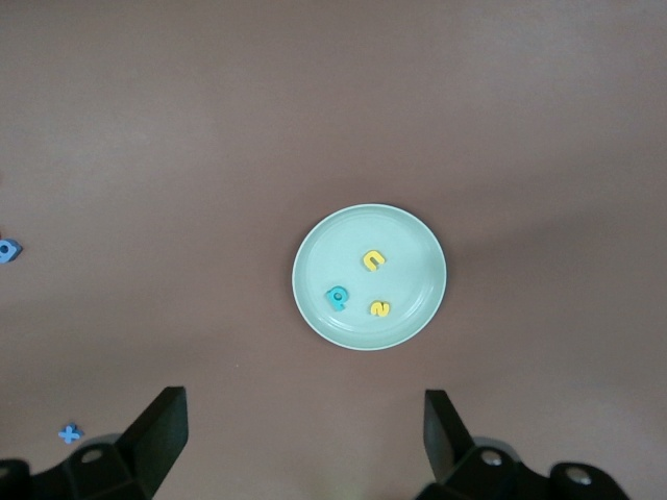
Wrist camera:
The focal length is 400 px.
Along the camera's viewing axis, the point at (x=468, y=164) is five hundred seven millimetres out.
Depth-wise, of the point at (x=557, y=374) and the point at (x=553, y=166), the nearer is the point at (x=553, y=166).
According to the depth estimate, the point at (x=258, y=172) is five hundred two millimetres from the camera.
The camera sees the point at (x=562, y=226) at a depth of five hundred thirty-two millimetres.
